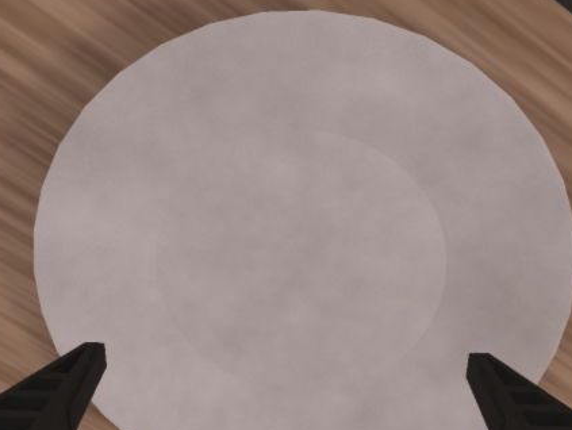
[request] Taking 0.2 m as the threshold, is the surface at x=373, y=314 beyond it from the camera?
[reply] yep
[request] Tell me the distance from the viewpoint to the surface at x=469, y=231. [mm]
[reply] around 283 mm
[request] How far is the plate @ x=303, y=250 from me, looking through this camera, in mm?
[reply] around 294 mm
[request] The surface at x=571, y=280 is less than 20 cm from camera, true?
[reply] nope
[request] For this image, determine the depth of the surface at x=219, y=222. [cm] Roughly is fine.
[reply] around 29 cm
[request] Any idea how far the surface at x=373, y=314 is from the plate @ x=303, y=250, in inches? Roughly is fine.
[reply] around 2 in
